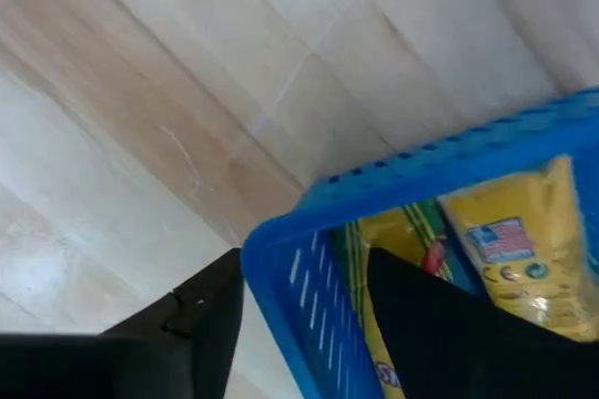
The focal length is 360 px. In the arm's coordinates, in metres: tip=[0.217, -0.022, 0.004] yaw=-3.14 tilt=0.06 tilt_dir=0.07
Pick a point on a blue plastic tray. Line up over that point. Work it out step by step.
Blue plastic tray: at (577, 125)
Where the gripper would land: (307, 261)
Gap right in the image ≈ 0.038 m
Gap up in the image ≈ 0.048 m
Image right, in the arm's axes = (cos(yaw), sin(yaw)) = (cos(-3.14), sin(-3.14)) = (-1.000, -0.002)
Image up, in the arm's axes = (-sin(yaw), cos(yaw)) = (0.002, -1.000)
Move = gap right × image right + gap up × image up = 0.038 × (-1.000, -0.002) + 0.048 × (0.002, -1.000) = (-0.038, -0.048) m
New position = tip + move = (0.217, -0.022) + (-0.038, -0.048) = (0.179, -0.070) m
Length of the move = √((-0.038)² + (-0.048)²) = 0.061 m
Lined up before moving (within 0.02 m)? 0.061 ≥ 0.02, so no
